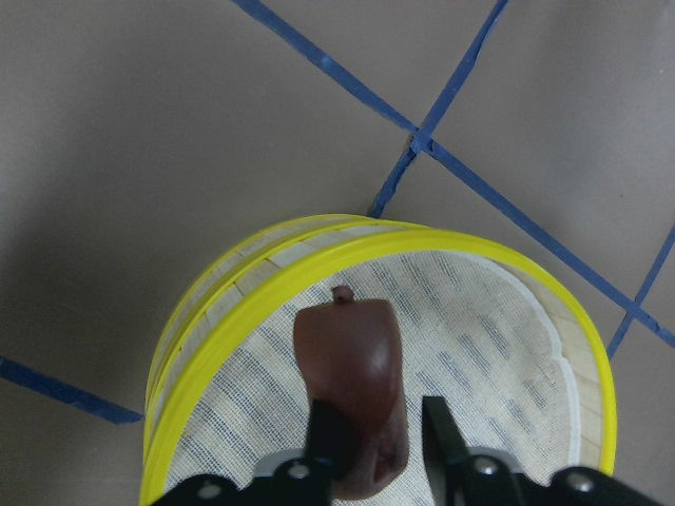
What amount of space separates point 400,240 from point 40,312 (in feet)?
0.646

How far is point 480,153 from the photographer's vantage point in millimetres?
338

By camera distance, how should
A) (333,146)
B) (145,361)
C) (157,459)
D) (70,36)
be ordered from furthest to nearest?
1. (333,146)
2. (145,361)
3. (70,36)
4. (157,459)

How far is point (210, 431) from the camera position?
0.674ft

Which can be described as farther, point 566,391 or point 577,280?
point 577,280

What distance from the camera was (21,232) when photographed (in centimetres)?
25.2

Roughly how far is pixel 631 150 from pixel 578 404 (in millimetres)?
233

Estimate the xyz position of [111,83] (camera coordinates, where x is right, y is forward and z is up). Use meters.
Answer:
(-0.121, 0.258, 0.090)

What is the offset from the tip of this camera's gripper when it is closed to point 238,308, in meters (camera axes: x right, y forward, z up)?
(-0.049, 0.018, 0.038)

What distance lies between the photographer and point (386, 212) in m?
0.319

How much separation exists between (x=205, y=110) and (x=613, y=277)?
0.334 m

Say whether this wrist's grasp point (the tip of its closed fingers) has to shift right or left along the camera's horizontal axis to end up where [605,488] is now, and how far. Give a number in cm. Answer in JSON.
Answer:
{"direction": "right", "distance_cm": 4.4}

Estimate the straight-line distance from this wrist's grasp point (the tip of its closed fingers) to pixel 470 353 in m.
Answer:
0.104

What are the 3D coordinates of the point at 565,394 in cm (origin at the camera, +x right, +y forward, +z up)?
(11.8, 25.6, -7.3)

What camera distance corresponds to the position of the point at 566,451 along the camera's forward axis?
0.259 metres

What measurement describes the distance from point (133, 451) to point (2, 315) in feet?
0.341

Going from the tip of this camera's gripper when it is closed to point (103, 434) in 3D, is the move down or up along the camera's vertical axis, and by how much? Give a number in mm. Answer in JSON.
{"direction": "down", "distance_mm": 45}

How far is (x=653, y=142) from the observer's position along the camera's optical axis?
39.1 cm

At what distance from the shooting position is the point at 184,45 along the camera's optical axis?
26.7cm

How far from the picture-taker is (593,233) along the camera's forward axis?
38.1 cm

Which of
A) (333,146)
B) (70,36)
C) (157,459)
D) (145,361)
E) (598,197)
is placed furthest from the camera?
(598,197)

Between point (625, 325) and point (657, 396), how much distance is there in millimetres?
82

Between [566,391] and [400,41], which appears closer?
[566,391]

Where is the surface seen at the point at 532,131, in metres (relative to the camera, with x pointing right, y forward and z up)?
(0.137, 0.350, 0.089)

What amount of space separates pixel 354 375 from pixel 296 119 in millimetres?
190

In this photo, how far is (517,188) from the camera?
13.86 inches
